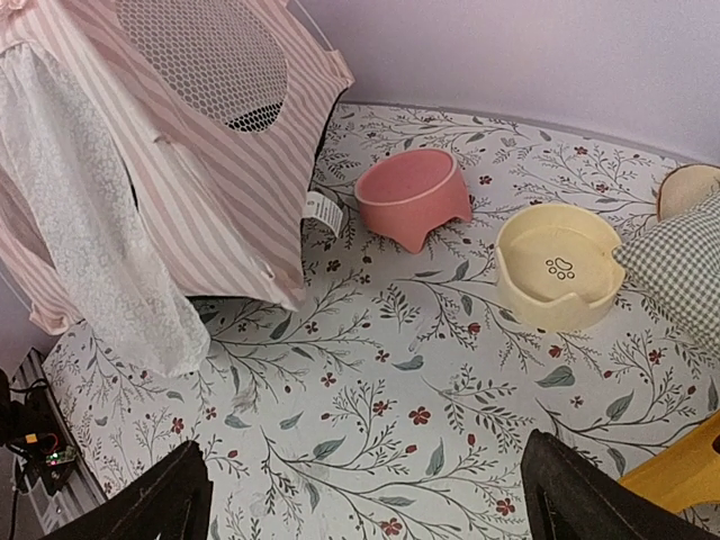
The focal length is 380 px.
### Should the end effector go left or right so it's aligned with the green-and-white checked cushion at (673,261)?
It's right for the green-and-white checked cushion at (673,261).

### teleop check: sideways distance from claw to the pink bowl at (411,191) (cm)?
Roughly 5.1 centimetres right for the pink bowl at (411,191).

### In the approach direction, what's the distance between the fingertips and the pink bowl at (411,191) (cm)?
Something like 32.6 centimetres.

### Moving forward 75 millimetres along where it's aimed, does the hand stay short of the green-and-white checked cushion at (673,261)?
yep

